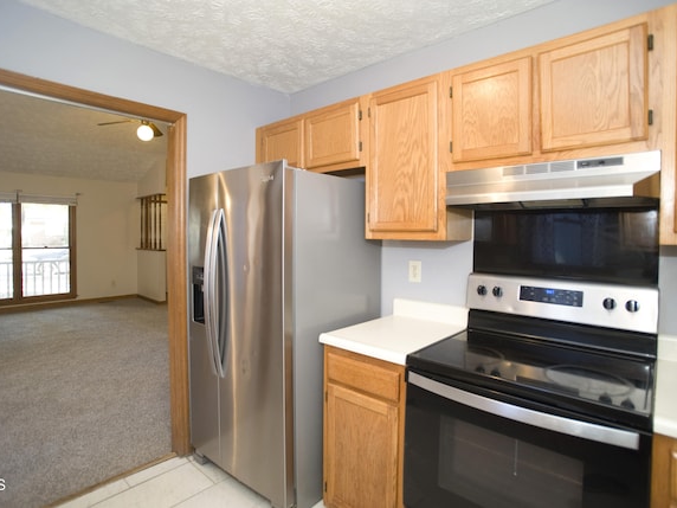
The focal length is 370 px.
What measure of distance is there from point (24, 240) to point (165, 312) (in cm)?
280

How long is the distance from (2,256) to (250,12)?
7.21m

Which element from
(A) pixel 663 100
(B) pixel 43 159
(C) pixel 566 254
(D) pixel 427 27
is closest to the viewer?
(A) pixel 663 100

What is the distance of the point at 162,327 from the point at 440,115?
5276 mm

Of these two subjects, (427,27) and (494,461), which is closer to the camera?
(494,461)

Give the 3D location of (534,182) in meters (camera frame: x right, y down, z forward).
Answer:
(0.76, -0.28, 1.42)

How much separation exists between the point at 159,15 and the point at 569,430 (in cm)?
245

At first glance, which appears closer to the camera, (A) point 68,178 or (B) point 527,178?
(B) point 527,178

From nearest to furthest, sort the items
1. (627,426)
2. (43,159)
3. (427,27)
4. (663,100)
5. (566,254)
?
(627,426) → (663,100) → (566,254) → (427,27) → (43,159)

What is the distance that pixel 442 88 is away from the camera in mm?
1718

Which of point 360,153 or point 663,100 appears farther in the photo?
point 360,153

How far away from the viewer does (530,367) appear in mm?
1365

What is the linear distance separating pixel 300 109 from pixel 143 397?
9.13 feet

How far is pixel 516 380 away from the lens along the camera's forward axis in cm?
122

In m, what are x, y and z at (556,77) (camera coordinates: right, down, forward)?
(0.85, -0.69, 1.42)

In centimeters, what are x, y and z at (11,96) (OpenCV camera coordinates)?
(-347, -167, 399)

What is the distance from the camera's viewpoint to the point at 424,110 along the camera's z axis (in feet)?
5.82

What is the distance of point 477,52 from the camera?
1952mm

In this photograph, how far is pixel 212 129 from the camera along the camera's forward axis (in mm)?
2498

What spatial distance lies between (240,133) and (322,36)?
3.06 ft

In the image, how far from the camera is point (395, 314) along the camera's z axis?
2.26 m

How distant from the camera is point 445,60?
2.08 meters

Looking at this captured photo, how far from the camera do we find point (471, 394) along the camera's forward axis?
129 cm
